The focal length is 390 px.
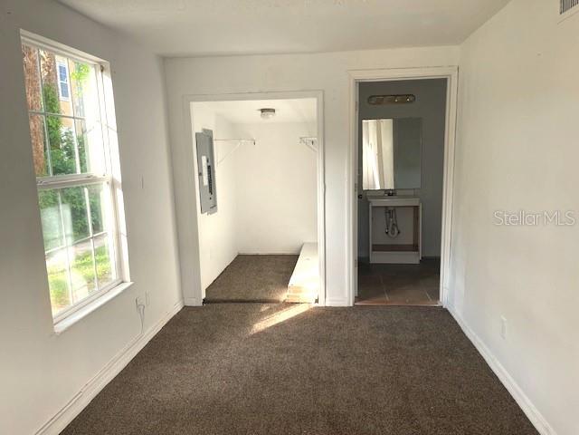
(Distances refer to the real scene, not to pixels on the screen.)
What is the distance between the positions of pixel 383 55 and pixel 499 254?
191 cm

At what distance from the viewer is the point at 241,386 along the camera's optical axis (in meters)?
2.45

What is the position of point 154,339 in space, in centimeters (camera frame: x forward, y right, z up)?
(312, -107, -96)

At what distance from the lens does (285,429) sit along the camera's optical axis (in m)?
2.05

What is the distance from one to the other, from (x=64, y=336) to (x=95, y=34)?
1842 millimetres

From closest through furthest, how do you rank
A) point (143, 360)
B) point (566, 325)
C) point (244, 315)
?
point (566, 325) → point (143, 360) → point (244, 315)

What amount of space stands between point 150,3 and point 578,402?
2.89 metres

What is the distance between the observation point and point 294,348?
9.53ft

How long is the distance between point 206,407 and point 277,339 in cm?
90

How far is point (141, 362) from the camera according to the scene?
277 centimetres

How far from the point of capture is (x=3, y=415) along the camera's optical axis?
173cm

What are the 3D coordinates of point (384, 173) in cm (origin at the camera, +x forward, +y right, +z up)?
(518, 125, 58)

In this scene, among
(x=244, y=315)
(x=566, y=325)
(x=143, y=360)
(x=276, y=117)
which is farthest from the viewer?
(x=276, y=117)

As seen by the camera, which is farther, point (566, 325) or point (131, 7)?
point (131, 7)

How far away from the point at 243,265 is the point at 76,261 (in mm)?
2815

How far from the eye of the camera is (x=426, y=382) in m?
2.43

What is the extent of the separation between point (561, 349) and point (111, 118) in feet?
9.51

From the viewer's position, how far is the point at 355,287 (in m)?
3.85

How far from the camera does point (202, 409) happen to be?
224cm

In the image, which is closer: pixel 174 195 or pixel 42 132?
pixel 42 132

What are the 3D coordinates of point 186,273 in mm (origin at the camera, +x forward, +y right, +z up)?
(3805, -990, -536)

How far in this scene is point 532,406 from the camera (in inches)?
81.4
